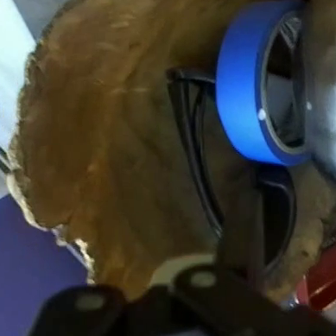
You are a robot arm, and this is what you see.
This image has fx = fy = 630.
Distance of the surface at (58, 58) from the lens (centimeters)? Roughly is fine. 29 cm
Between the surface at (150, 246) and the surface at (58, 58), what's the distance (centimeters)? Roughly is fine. 12 cm
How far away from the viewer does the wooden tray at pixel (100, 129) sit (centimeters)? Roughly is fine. 34 cm
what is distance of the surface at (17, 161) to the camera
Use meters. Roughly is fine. 0.30 m
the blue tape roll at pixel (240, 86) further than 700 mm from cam no
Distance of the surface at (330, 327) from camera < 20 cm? yes
